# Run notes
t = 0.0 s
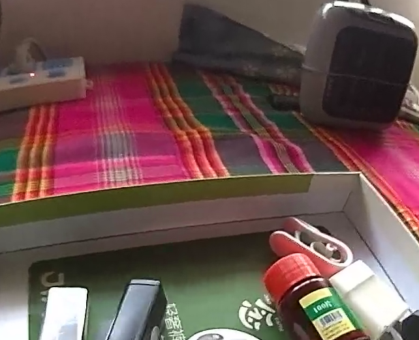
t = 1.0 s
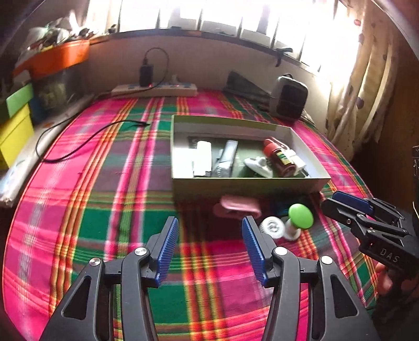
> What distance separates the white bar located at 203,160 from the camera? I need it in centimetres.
That's 21.4 cm.
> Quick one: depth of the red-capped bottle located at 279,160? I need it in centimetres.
The camera is 22.4 cm from the red-capped bottle located at 279,160.
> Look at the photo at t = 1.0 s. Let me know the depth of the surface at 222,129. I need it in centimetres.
It's about 28.0 cm away.
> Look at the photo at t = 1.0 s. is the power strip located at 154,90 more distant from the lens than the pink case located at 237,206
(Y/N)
Y.
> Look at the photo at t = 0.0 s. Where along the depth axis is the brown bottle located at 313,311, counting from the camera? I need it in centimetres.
Around 16.5 cm.
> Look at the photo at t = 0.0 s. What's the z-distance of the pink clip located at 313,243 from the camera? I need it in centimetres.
I'd say 22.5 cm.
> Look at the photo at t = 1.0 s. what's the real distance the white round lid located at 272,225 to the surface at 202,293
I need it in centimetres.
About 9.6 cm.
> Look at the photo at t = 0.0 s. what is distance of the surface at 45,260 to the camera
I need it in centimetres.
21.1 cm.
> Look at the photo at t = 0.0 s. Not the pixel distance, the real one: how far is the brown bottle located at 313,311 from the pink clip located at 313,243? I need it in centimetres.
That's roughly 6.5 cm.
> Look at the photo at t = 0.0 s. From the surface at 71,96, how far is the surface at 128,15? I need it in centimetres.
It comes to 14.6 cm.
